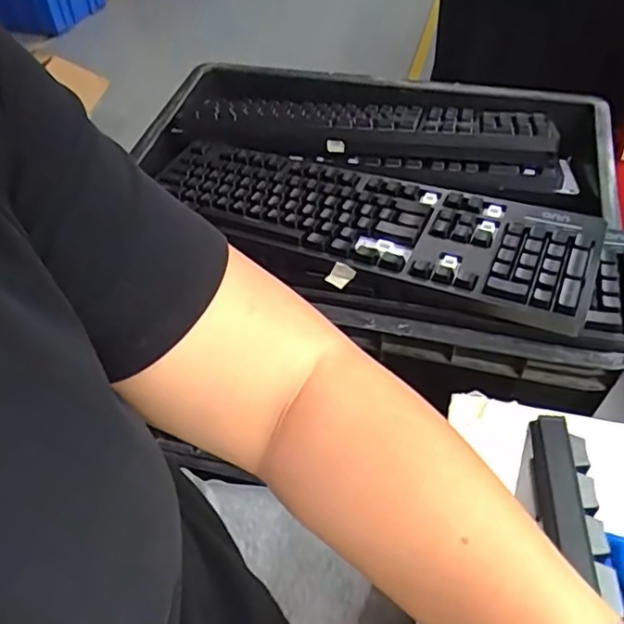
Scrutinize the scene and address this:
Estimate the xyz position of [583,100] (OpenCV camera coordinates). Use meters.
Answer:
(0.344, -0.268, 0.760)

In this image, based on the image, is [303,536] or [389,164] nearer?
[303,536]

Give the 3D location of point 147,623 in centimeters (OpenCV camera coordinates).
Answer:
(-6.2, 11.8, 22.4)

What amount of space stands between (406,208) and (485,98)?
0.300 m

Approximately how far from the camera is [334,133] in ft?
2.282

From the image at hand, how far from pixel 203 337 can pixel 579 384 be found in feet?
1.277

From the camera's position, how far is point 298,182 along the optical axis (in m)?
0.623

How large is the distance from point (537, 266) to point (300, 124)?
35.9cm

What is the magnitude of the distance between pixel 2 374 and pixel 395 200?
0.465 meters

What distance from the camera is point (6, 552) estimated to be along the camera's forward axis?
0.172 m

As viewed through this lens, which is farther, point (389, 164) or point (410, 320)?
point (389, 164)

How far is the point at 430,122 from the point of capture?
72.1 centimetres

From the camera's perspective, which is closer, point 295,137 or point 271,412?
point 271,412

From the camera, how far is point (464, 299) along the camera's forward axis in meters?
0.502

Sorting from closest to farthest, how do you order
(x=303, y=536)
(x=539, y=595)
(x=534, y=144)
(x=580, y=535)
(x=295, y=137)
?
(x=539, y=595)
(x=580, y=535)
(x=303, y=536)
(x=534, y=144)
(x=295, y=137)

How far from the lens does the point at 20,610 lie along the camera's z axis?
0.174 metres

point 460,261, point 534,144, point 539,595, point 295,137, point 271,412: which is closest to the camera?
point 539,595

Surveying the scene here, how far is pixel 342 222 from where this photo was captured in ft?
1.881

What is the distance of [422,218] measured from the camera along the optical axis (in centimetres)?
57.0

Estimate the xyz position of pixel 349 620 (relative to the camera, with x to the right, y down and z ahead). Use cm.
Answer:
(2.8, 23.1, 44.2)

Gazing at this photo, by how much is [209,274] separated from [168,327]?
0.030 meters

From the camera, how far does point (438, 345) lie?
1.718ft

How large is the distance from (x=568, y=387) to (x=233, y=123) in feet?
1.610
